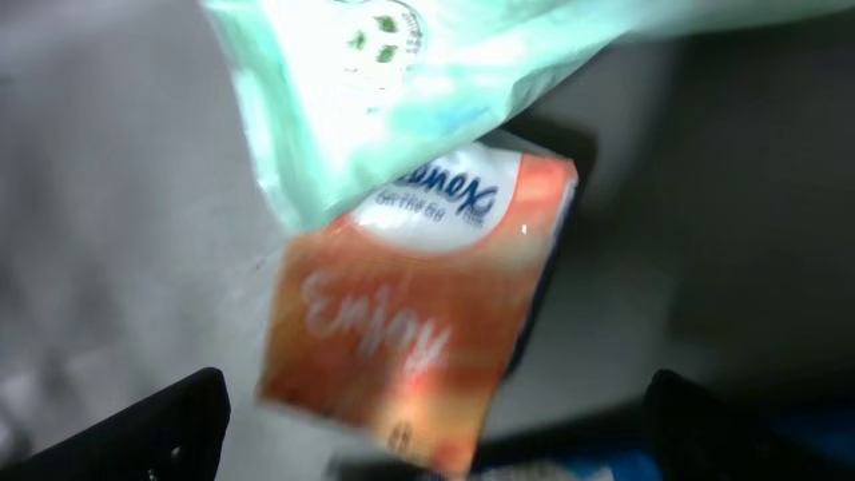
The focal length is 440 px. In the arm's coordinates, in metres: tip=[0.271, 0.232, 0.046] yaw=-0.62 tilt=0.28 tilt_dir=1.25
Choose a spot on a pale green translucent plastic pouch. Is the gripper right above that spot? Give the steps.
Pale green translucent plastic pouch: pixel (381, 111)
Where the gripper would land: (426, 395)
Gap right in the picture ≈ -0.009 m
Gap up in the picture ≈ 0.060 m
Picture right, in the arm's axes = (cos(yaw), sin(yaw)) = (cos(-0.62), sin(-0.62)) = (0.814, -0.581)
Picture up, in the arm's axes = (-sin(yaw), cos(yaw)) = (0.581, 0.814)
Move = gap right × picture right + gap up × picture up = -0.009 × (0.814, -0.581) + 0.060 × (0.581, 0.814) = (0.028, 0.054) m
Target = tip + move = (0.271, 0.232) + (0.028, 0.054) = (0.299, 0.286) m
Length of the move = √(0.028² + 0.054²) = 0.061 m
Lined up (within 0.02 m)? 0.061 ≥ 0.02, so no
